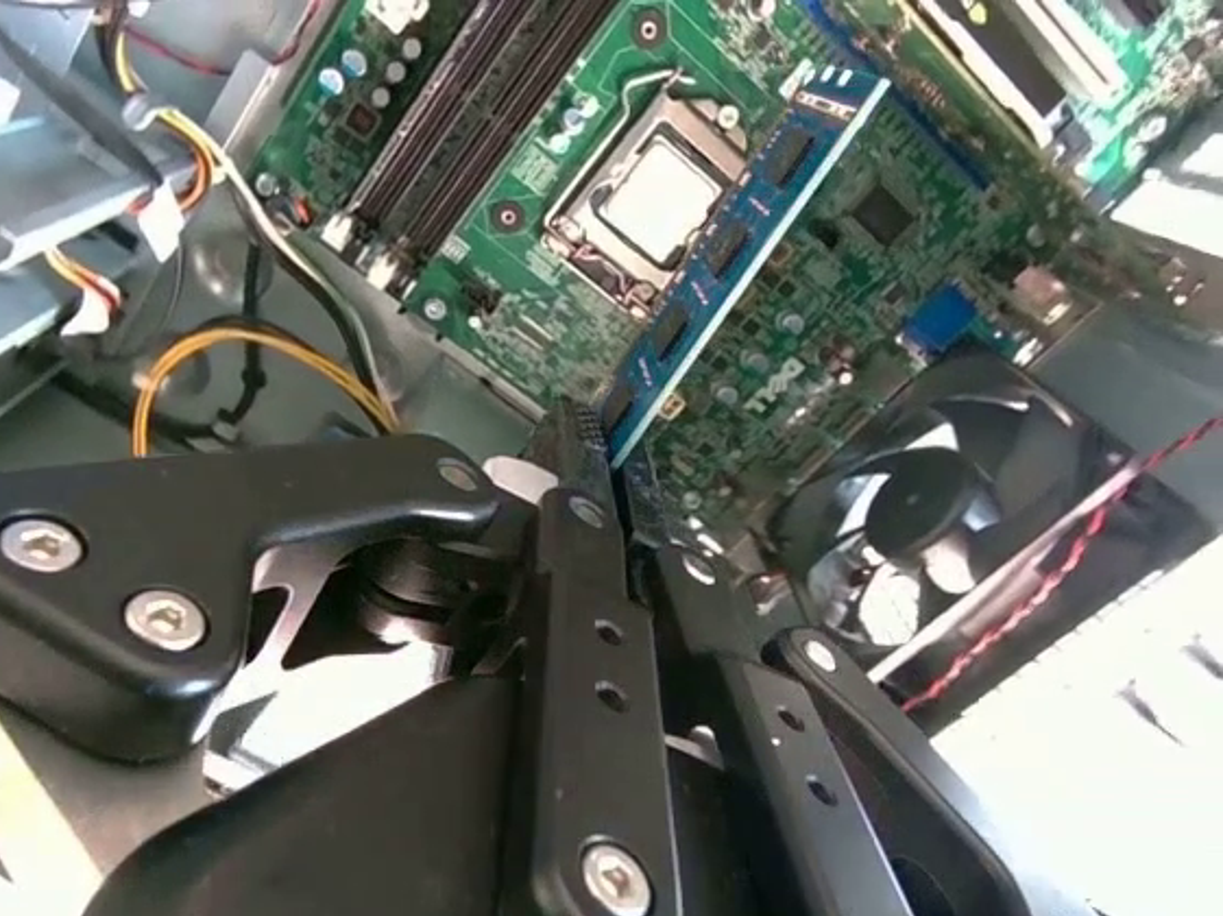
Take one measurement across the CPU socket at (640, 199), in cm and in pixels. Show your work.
Real size ≈ 7.0 cm
Edges: (588, 278), (707, 100)
Apparent size = √((707 − 588)² + (278 − 100)²) = 214 px
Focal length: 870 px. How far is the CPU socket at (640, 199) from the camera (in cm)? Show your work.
Distance = focal length × real size / apparent size = 870 × 7.0 / 214 = 28.5 cm
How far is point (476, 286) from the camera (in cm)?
32.0
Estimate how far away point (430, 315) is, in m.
0.324
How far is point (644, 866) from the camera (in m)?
0.068
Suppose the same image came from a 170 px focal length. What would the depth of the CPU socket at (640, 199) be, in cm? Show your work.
Distance = focal length × real size / apparent size = 170 × 7.0 / 214 = 5.6 cm
